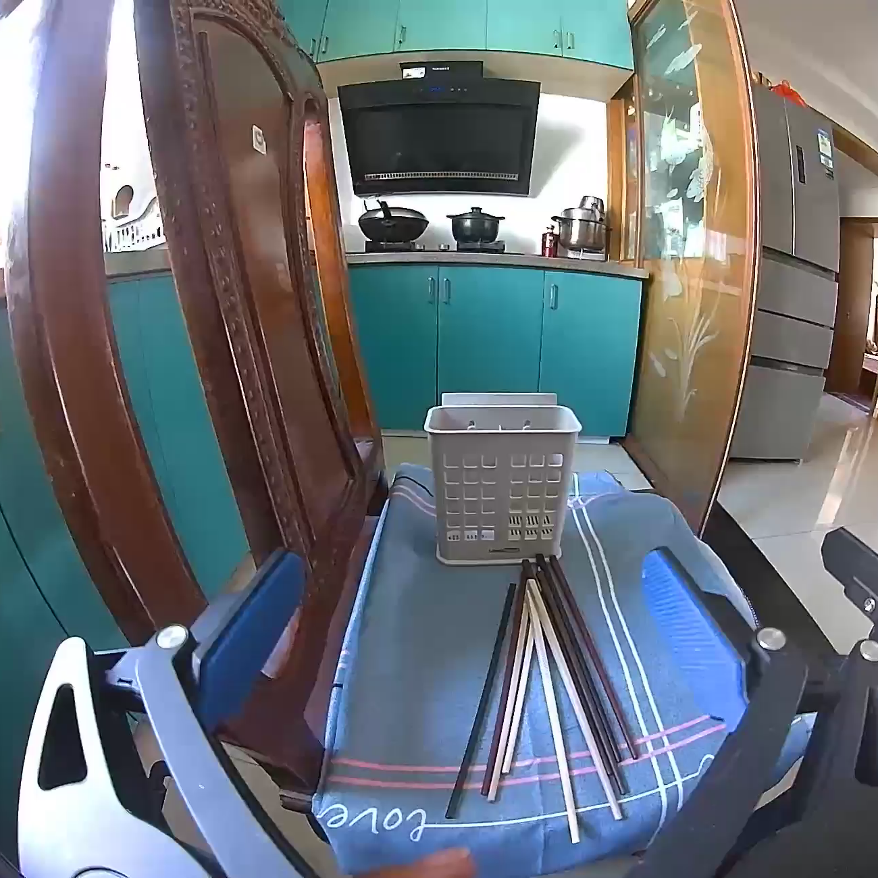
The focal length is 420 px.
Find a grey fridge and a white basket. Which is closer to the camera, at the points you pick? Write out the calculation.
Grey fridge: pixel (790, 291), depth ≈ 135.3 cm
White basket: pixel (501, 461), depth ≈ 38.0 cm
Compare the depths: 38.0 < 135.3
Closer to the camera: white basket
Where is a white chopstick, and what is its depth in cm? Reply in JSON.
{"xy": [531, 586], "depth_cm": 37.1}
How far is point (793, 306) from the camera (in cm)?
137.6
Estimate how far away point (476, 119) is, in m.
1.487
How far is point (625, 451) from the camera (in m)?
1.763
